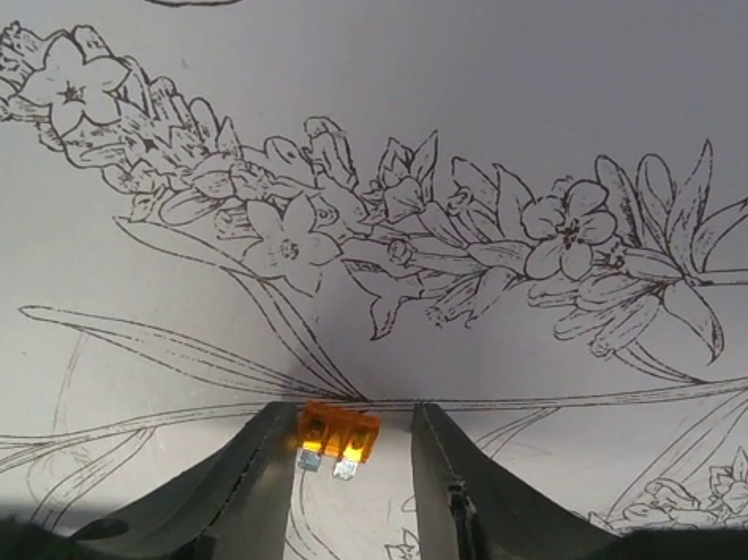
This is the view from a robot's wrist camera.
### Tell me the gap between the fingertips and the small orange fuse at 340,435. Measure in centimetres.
About 0.4 centimetres.

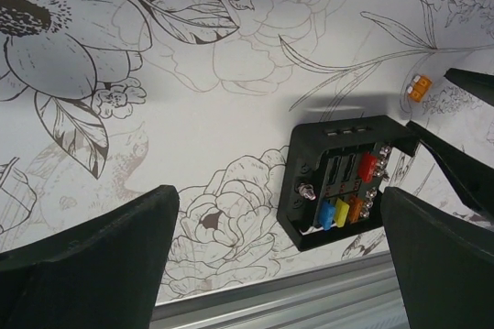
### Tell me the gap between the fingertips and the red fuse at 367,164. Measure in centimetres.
About 11.3 centimetres.

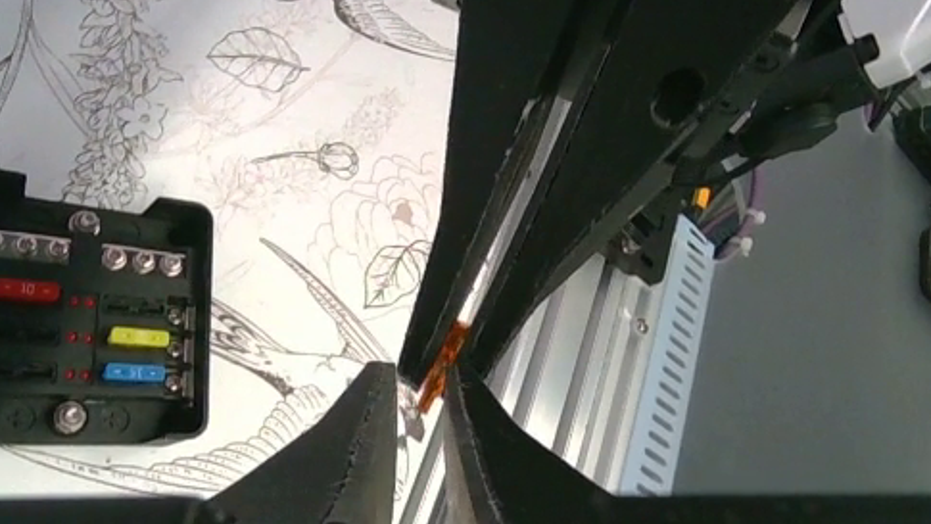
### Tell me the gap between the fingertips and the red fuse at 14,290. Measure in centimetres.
About 15.8 centimetres.

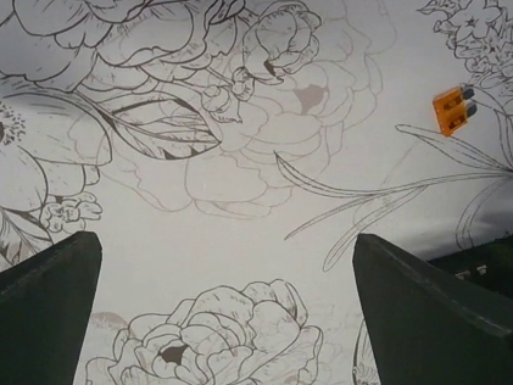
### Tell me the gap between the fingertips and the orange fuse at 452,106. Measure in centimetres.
About 13.1 centimetres.

